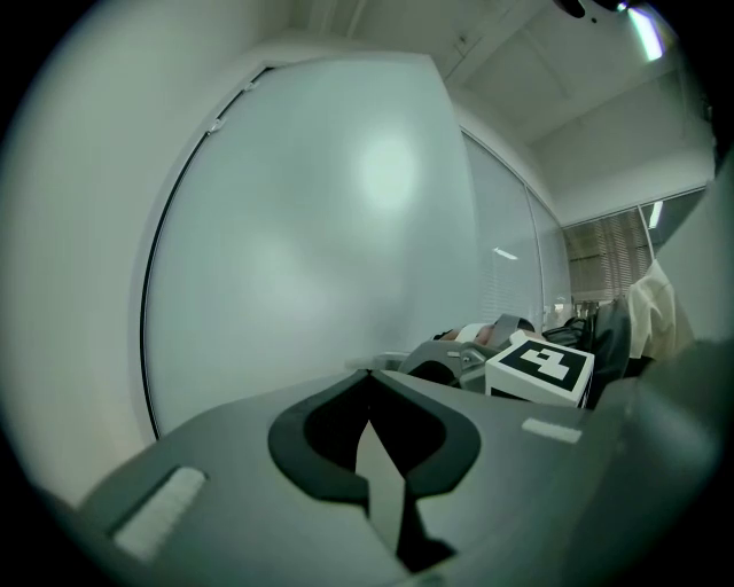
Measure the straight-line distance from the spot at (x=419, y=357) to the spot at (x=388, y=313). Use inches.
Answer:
13.8 inches
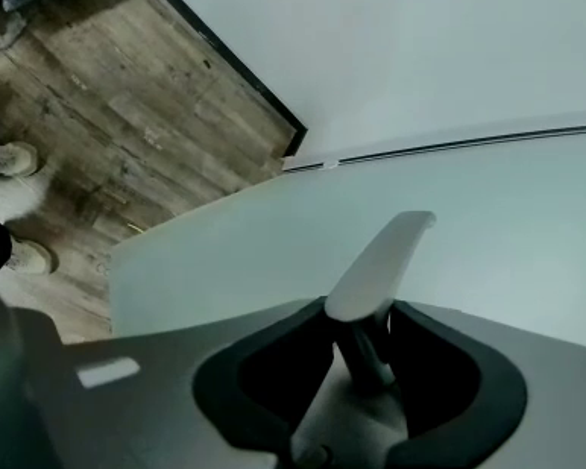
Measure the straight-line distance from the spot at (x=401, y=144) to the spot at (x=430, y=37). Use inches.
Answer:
14.4 inches
